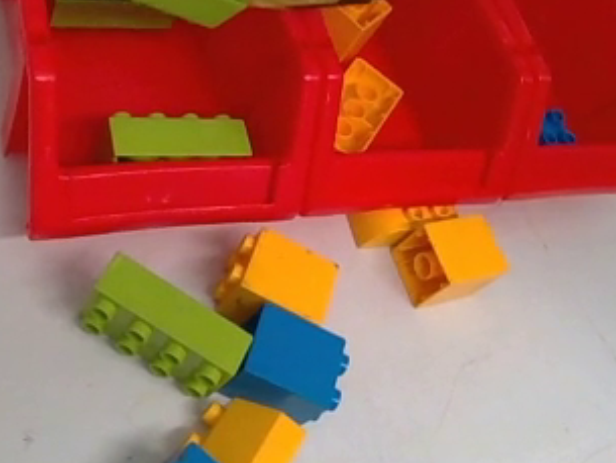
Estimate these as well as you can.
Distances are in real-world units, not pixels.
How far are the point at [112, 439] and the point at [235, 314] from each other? Roughly 73 mm in a straight line.
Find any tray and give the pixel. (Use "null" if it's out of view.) [178, 197]
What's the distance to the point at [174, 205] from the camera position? Looks like 322 mm.
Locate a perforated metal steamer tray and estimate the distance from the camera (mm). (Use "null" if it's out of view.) null
